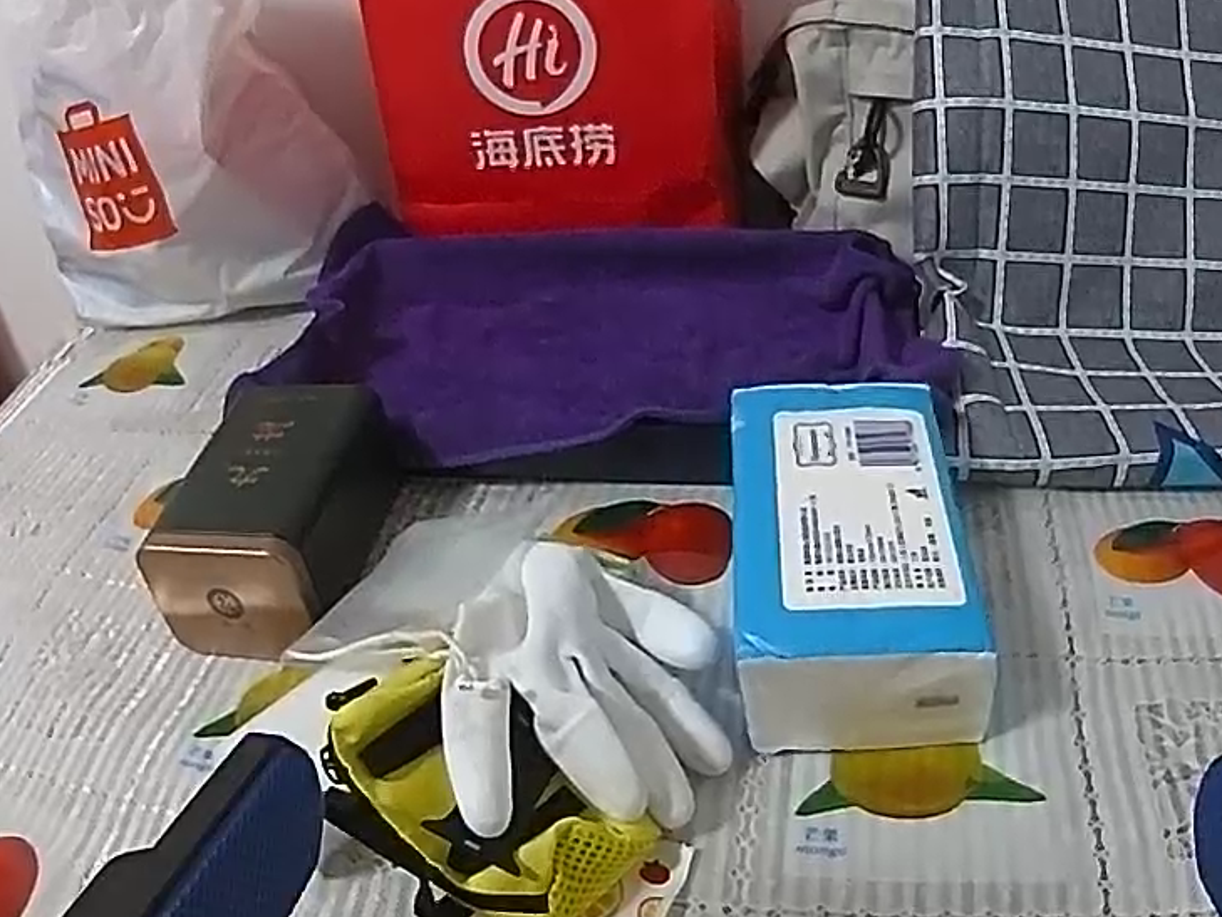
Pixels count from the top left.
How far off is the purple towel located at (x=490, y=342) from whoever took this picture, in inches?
23.6 inches
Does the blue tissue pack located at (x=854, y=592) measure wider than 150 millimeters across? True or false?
false
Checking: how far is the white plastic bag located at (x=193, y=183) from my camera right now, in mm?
555 millimeters
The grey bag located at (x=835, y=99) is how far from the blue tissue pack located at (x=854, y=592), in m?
0.373 meters
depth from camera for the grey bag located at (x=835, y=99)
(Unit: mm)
616 millimeters
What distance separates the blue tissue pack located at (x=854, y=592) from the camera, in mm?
355 millimeters
